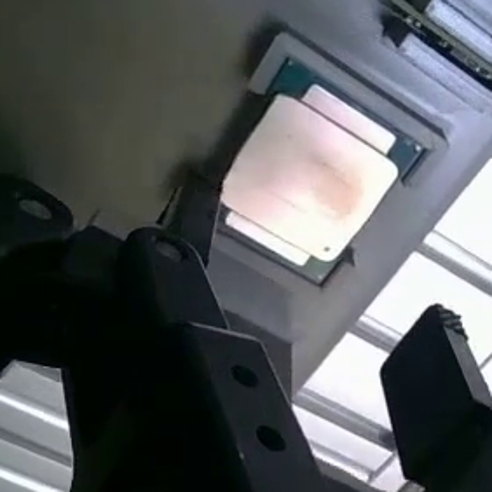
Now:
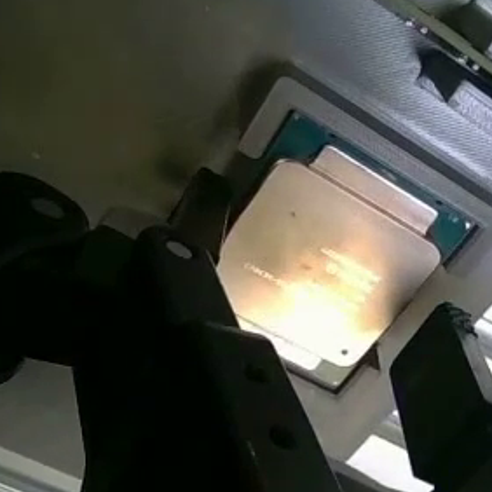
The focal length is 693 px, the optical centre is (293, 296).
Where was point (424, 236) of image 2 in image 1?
[386, 155]
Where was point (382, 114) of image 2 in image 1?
[354, 63]
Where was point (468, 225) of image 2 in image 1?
[418, 148]
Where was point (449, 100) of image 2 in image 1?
[399, 49]
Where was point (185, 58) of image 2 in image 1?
[208, 20]
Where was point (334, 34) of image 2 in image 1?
[318, 3]
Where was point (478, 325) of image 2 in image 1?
[432, 239]
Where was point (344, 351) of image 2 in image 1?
[326, 248]
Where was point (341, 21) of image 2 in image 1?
out of view
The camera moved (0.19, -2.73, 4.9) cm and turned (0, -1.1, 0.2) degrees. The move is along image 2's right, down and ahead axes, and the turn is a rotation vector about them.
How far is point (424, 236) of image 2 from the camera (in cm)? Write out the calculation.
Match in image 1: (386, 155)
Lens distortion: small
With the camera's turn undone = (386, 155) rotated by (0, 1.1, -0.2) degrees = (399, 154)
Disparity in y = 154 − 236 = -82 px
Pixels from centre = 154 − 296 = -142 px
Depth = (focal length × move down − pixels from centre × move ahead) / disparity = (693 × (-2.73) − (-142) × 4.9) / (-82) = (-1891.89 − (-695.8)) / (-82) = -1196.09 / (-82) = 14.6 cm
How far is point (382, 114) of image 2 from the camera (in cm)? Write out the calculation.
Match in image 1: (354, 63)
Lens distortion: small
With the camera's turn undone = (354, 63) rotated by (0, 1.1, -0.2) degrees = (367, 62)
Disparity in y = 62 − 114 = -52 px
Pixels from centre = 62 − 296 = -234 px
Depth = (focal length × move down − pixels from centre × move ahead) / disparity = (693 × (-2.73) − (-234) × 4.9) / (-52) = (-1891.89 − (-1146.6)) / (-52) = -745.29 / (-52) = 14.3 cm
